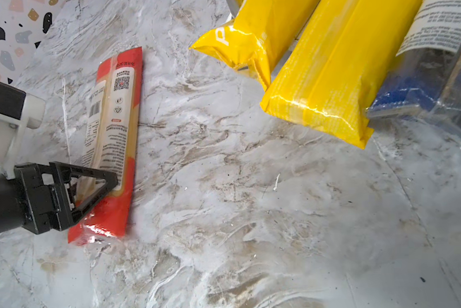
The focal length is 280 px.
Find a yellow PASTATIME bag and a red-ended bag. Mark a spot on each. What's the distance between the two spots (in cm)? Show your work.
Yellow PASTATIME bag: at (322, 90), depth: about 21.3 cm
Red-ended bag: at (110, 141), depth: about 39.0 cm
Gap in the image plane: about 22.9 cm
Depth gap = 39.0 - 21.3 = 17.7 cm
Distance = sqrt(gap in the image plane^2 + depth gap^2) = sqrt(22.9^2 + 17.7^2) = 28.9 cm
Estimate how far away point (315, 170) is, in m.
0.288
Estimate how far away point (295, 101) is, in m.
0.221
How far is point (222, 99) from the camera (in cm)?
36.5
